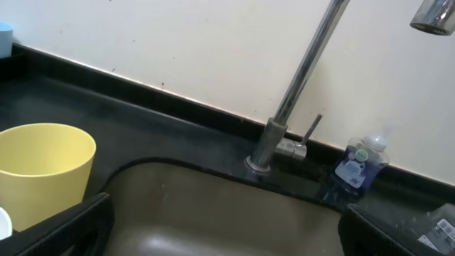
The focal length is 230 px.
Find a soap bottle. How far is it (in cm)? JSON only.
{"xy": [364, 160], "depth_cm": 43.7}
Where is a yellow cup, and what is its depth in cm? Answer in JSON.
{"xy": [47, 150], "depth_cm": 24.3}
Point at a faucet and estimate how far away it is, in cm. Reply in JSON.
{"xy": [434, 20], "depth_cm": 21.7}
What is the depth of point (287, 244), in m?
0.44
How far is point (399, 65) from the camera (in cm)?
44.8
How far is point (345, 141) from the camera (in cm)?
52.4
